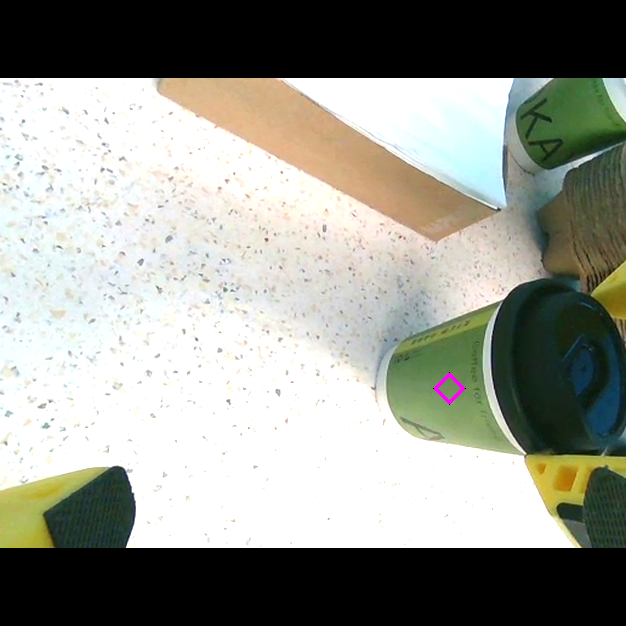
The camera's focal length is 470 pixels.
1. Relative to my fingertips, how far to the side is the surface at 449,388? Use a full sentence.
Seen from the wrist camera, the surface at 449,388 is offset from the fingertips by 0.043 m to the right.
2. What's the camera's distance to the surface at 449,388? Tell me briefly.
The scene depth at the surface at 449,388 is 0.227 m.
